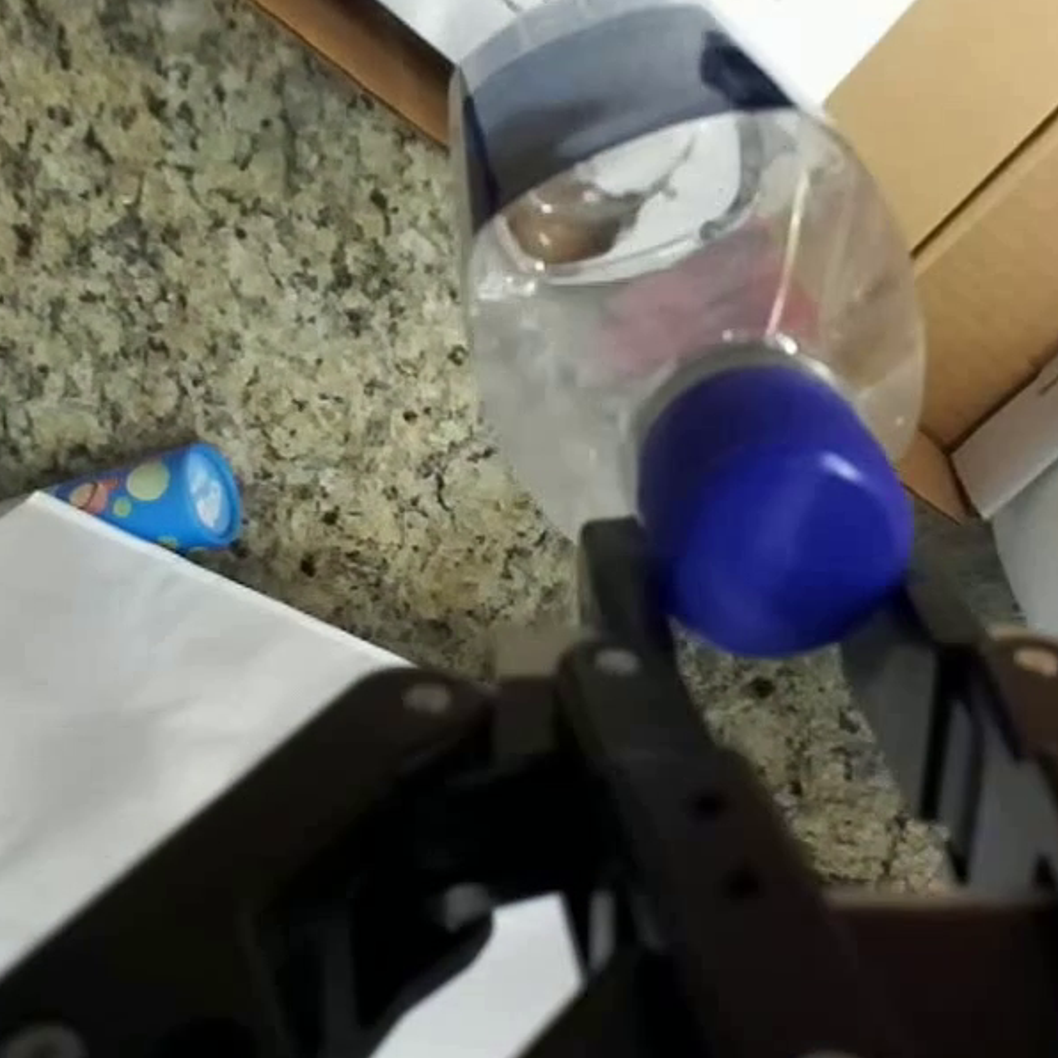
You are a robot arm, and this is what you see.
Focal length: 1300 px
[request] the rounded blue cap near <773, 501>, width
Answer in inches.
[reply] 1.2 in.
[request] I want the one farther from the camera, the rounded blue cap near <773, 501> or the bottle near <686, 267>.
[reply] The bottle.
